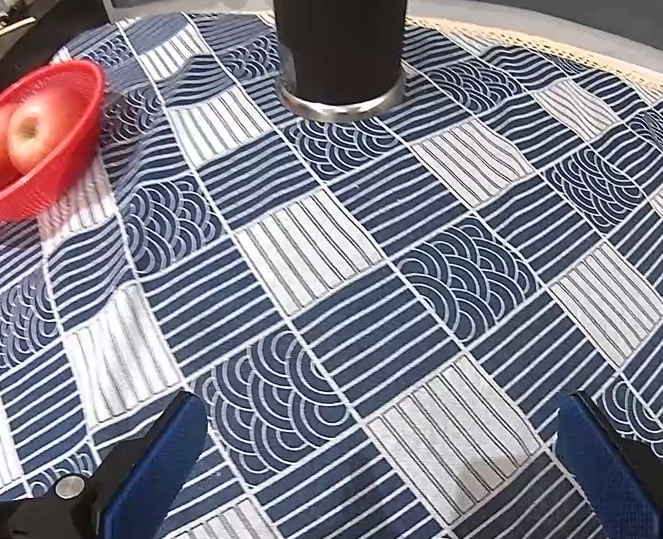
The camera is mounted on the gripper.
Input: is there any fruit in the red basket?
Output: yes, there's reddish fruit that looks like apples in it.
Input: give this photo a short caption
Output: a gripper hovers over a patterned table with a red fruit basket and a black cylinder.
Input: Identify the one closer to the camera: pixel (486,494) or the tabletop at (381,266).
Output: Pixel (486,494)
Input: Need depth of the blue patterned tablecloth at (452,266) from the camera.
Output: About 10.5 inches
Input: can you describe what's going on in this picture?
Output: a gripper with two blue-padded fingers is reaching over a table covered in a navy and white patchwork-style cloth. a red basket with reddish fruit sits on the left, and a black cylinder with a silvery base stands near the back.
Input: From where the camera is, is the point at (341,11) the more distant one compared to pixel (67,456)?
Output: Yep
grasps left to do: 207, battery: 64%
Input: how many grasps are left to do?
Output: there are 207 grasps left to do.
